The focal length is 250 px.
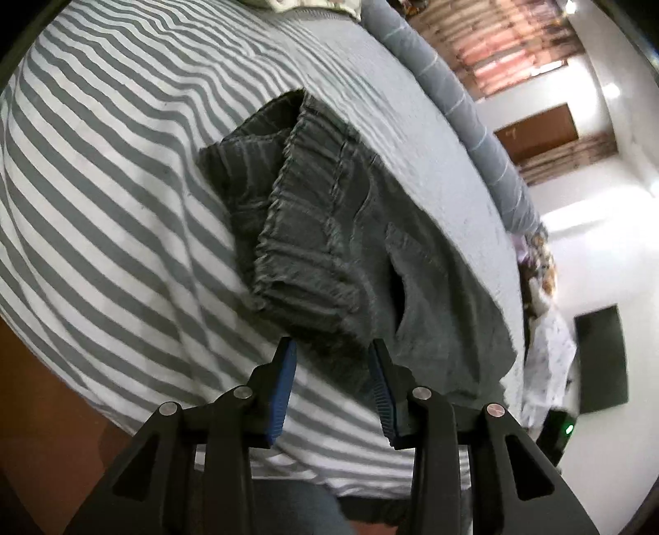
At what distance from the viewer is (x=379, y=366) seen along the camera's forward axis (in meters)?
0.09

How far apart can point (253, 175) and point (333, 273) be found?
76mm

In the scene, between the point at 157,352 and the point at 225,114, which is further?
the point at 225,114

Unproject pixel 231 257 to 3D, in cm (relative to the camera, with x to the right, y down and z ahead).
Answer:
(-5.5, -1.2, 13.3)

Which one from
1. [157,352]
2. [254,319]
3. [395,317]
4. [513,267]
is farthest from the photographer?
[513,267]

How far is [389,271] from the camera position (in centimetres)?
22.1

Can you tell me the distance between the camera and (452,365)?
28.8 centimetres

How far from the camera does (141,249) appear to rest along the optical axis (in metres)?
0.10

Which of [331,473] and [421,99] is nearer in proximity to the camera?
[331,473]

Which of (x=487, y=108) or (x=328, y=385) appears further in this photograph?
(x=487, y=108)

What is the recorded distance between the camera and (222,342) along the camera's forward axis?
0.415 ft

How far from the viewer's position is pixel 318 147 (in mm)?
159

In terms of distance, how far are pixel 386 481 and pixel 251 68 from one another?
448mm

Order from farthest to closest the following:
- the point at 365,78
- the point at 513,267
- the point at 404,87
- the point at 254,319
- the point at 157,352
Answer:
the point at 513,267 > the point at 404,87 > the point at 365,78 > the point at 254,319 > the point at 157,352

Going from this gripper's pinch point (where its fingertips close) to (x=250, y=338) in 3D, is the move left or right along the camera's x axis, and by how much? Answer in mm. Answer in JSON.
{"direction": "left", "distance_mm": 46}

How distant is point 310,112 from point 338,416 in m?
0.22

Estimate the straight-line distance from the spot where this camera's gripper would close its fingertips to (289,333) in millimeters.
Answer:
34

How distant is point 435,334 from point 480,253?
1.154 feet

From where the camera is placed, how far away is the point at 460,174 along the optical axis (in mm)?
575

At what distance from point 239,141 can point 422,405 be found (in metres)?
0.16

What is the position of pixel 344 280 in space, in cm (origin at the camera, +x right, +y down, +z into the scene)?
(0.9, 0.1, 15.8)

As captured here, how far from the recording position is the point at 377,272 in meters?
0.21

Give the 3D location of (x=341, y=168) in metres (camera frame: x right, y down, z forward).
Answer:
(0.008, -0.081, 0.176)

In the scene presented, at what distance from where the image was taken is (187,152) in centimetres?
12.2

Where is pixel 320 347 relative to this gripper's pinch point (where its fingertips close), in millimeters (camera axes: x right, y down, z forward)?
(-6, 10, 30)

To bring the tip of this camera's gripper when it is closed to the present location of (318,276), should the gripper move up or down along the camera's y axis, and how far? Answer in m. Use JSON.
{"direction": "up", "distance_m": 0.036}

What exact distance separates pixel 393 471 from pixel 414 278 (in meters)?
0.21
